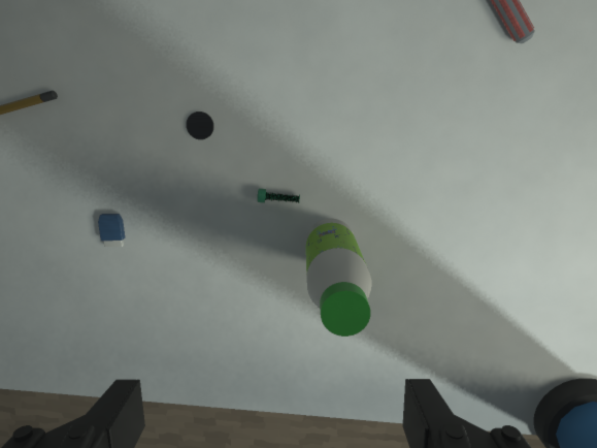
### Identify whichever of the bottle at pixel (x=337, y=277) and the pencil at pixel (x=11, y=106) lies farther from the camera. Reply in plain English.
The pencil is deeper.

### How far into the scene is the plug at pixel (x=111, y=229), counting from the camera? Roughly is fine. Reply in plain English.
374 mm from the camera.

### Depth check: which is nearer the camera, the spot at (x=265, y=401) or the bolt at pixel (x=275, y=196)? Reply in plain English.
Should be the bolt at pixel (x=275, y=196).

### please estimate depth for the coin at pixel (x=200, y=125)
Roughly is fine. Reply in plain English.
354 mm or so.

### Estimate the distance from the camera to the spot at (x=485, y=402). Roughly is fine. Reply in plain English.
The depth is 428 mm.

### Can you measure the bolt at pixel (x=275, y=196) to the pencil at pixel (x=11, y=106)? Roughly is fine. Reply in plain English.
Looks like 232 mm.

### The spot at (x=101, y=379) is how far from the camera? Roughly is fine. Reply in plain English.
The spot at (x=101, y=379) sits about 424 mm away.

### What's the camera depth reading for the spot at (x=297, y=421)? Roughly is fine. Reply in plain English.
1424 mm.

